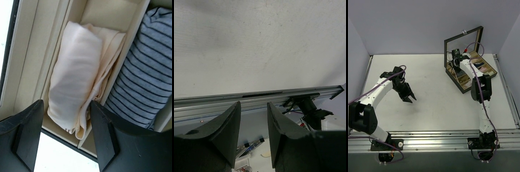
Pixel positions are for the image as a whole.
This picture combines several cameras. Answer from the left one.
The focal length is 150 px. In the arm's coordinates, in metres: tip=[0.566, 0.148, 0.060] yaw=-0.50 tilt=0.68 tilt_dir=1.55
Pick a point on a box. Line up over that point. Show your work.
Box: at (25, 68)
Spot straight below the gripper: (65, 99)
Gap right in the picture ~ -0.045 m
Gap up in the picture ~ 0.031 m
Picture right, in the arm's axes = (cos(yaw), sin(yaw)) = (cos(-0.50), sin(-0.50)) = (0.878, -0.479)
Picture up, in the arm's axes = (-sin(yaw), cos(yaw)) = (0.479, 0.878)
Move = gap right * picture right + gap up * picture up = -0.045 * (0.878, -0.479) + 0.031 * (0.479, 0.878) = (-0.025, 0.049) m
Goal = tip + move = (0.566, 0.148) + (-0.025, 0.049) = (0.541, 0.197) m
Length of the move = sqrt((-0.025)**2 + 0.049**2) = 0.055 m
Lined up to begin with (within 0.02 m)? 0.055 >= 0.02, so no
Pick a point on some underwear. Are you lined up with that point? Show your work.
Underwear: at (75, 75)
Spot straight below the gripper: (65, 99)
Gap right in the picture ~ 0.009 m
Gap up in the picture ~ 0.025 m
Picture right, in the arm's axes = (cos(yaw), sin(yaw)) = (cos(-0.50), sin(-0.50)) = (0.878, -0.479)
Picture up, in the arm's axes = (-sin(yaw), cos(yaw)) = (0.479, 0.878)
Move = gap right * picture right + gap up * picture up = 0.009 * (0.878, -0.479) + 0.025 * (0.479, 0.878) = (0.020, 0.018) m
Goal = tip + move = (0.566, 0.148) + (0.020, 0.018) = (0.586, 0.166) m
Length of the move = sqrt(0.020**2 + 0.018**2) = 0.027 m
Lined up (within 0.02 m)? 0.027 >= 0.02, so no
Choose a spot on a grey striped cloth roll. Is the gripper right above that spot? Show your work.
Grey striped cloth roll: at (153, 79)
Spot straight below the gripper: (65, 99)
Gap right in the picture ~ 0.076 m
Gap up in the picture ~ 0.029 m
Picture right, in the arm's axes = (cos(yaw), sin(yaw)) = (cos(-0.50), sin(-0.50)) = (0.878, -0.479)
Picture up, in the arm's axes = (-sin(yaw), cos(yaw)) = (0.479, 0.878)
Move = gap right * picture right + gap up * picture up = 0.076 * (0.878, -0.479) + 0.029 * (0.479, 0.878) = (0.081, -0.011) m
Goal = tip + move = (0.566, 0.148) + (0.081, -0.011) = (0.647, 0.137) m
Length of the move = sqrt(0.081**2 + (-0.011)**2) = 0.082 m
Lined up (within 0.02 m)? 0.082 >= 0.02, so no
